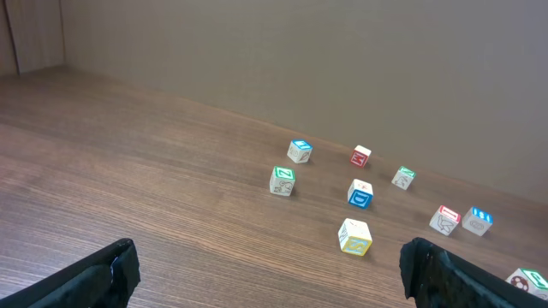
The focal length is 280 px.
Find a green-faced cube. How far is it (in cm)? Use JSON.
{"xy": [282, 178], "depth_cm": 39.8}
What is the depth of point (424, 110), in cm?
57.7
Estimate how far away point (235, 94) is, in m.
0.615
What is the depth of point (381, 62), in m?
0.545
